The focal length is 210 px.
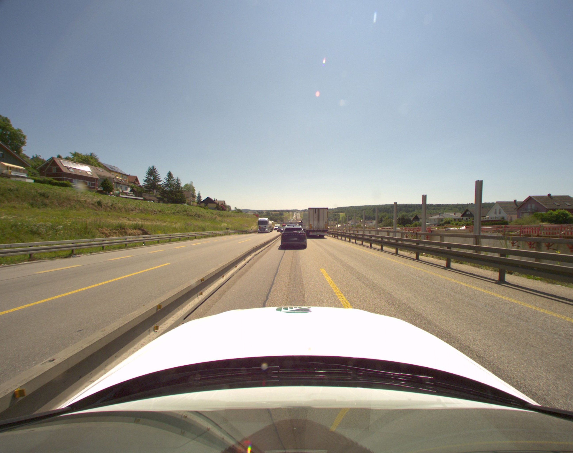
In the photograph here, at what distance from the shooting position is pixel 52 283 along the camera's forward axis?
620 centimetres

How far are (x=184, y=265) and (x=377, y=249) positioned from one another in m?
11.4

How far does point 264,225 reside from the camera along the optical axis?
52.2 m

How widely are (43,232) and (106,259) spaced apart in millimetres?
9337

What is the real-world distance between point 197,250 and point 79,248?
652cm

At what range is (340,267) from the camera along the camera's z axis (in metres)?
7.89

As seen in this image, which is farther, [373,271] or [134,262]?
[134,262]

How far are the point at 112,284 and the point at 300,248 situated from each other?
35.4ft

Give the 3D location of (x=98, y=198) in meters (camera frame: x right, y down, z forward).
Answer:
(-43.50, -5.97, 48.53)

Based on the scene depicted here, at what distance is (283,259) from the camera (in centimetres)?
988

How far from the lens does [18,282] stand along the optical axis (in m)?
6.35

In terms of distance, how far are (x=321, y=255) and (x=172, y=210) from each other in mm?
73651

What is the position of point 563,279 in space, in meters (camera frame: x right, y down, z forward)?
(5.45, 1.07, 4.27)

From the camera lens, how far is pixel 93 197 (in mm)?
47407

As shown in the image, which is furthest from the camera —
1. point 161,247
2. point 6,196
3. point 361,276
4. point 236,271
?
point 6,196

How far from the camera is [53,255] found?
40.0ft

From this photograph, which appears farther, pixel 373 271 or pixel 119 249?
pixel 119 249

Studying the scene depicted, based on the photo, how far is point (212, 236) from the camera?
33650mm

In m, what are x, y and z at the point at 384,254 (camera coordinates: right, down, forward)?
(4.97, 1.54, 11.39)

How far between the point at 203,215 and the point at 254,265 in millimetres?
78054

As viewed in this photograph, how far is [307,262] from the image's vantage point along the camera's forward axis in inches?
352

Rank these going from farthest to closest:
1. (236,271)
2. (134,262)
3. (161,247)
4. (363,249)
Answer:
(161,247) > (363,249) > (134,262) > (236,271)

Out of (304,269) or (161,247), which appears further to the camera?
(161,247)
